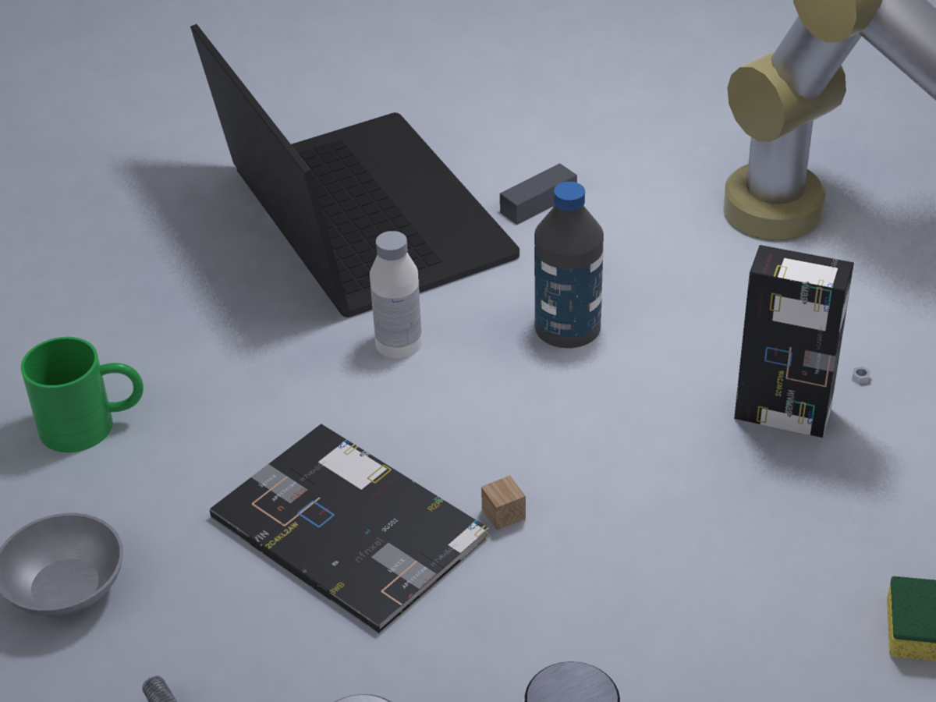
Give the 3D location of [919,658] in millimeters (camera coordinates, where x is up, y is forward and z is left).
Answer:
(-256, 1413, -376)

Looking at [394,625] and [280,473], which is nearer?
[394,625]

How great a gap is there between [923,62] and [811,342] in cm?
29.4

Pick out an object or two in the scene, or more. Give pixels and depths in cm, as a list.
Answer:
- bowl (59, 564): 151.7 cm
- block (503, 502): 152.3 cm

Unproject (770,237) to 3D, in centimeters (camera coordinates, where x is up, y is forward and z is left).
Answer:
(12.3, 183.8, -32.8)

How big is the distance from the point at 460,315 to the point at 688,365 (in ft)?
0.799

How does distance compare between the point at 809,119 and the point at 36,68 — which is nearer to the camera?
the point at 809,119

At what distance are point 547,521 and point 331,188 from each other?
552mm

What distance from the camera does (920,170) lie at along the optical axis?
193.3 centimetres

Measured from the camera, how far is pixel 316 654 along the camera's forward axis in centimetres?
143.8

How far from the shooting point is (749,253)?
72.00 inches

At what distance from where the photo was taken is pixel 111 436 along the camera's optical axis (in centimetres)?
164.4

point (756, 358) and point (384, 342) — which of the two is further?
point (384, 342)

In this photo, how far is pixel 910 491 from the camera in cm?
156.0

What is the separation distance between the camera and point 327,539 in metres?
1.521

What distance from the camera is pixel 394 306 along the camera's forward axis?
1671 mm

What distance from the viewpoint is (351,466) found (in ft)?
5.214

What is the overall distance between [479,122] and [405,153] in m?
0.116
